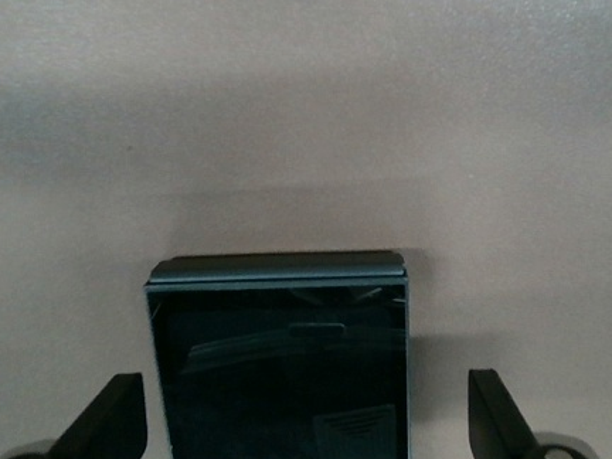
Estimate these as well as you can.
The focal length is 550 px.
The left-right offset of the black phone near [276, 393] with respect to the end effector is 0.8 cm to the left.
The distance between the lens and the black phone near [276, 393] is 15.0 cm.
